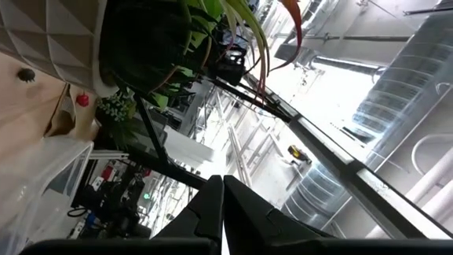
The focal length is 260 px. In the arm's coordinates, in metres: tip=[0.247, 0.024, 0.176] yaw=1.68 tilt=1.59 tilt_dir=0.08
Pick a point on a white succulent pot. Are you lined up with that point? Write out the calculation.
White succulent pot: pixel (50, 20)
Going straight down, the gripper lands: left of the image
Offset right in the image ≈ 0.028 m
Offset up in the image ≈ -0.014 m
Image right, in the arm's axes = (cos(yaw), sin(yaw)) = (cos(1.68), sin(1.68)) = (-0.109, 0.994)
Image up, in the arm's axes = (-sin(yaw), cos(yaw)) = (-0.994, -0.109)
Move = offset right × image right + offset up × image up = 0.028 × (-0.109, 0.994) + (-0.014) × (-0.994, -0.109) = (0.011, 0.029) m
New position = tip + move = (0.247, 0.024) + (0.011, 0.029) = (0.258, 0.053) m
Distance to move = √(0.011² + 0.029²) = 0.031 m
Lined up (within 0.02 m)? 0.031 ≥ 0.02, so no
